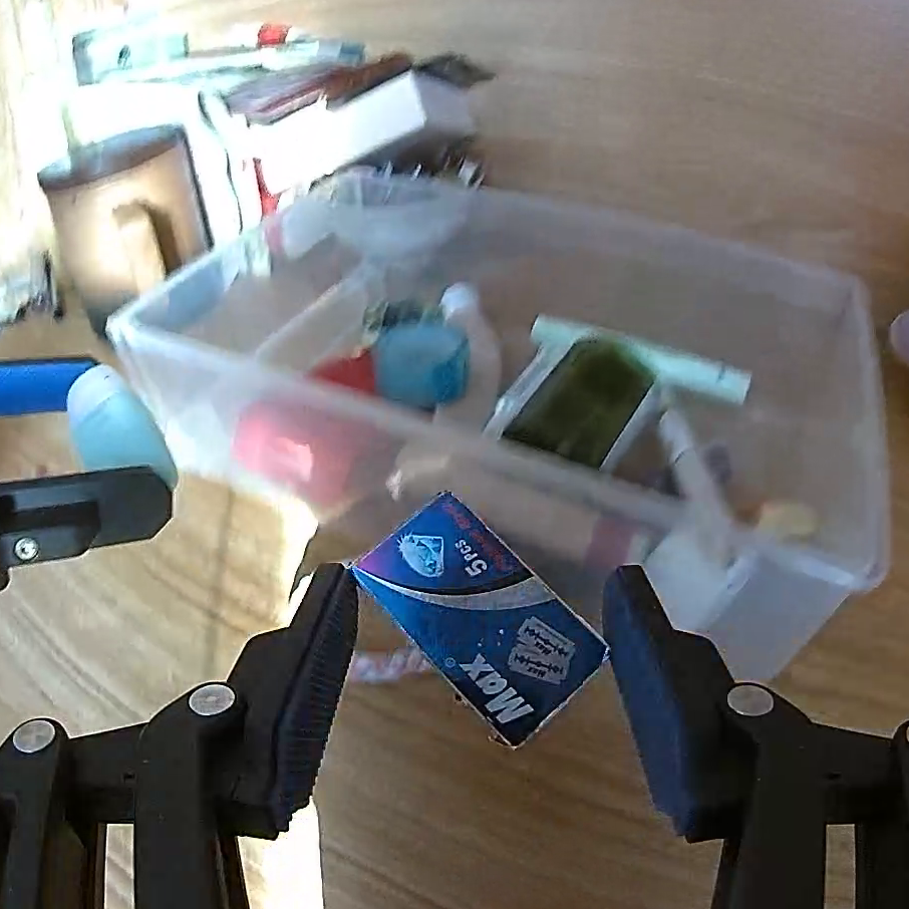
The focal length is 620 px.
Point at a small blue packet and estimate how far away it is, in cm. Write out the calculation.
Pixel: (495, 630)
Edge pixels: (430, 660), (529, 570)
Span in pixels = sqrt((529 - 430)^2 + (660 - 570)^2) = 134 px
Physical span: about 2.6 cm
Depth = focal length * physical span / span in pixels = 620 * 2.6 / 134 = 12.0 cm
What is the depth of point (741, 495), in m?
0.233
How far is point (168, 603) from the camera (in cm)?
20.1
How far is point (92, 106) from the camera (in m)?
0.300
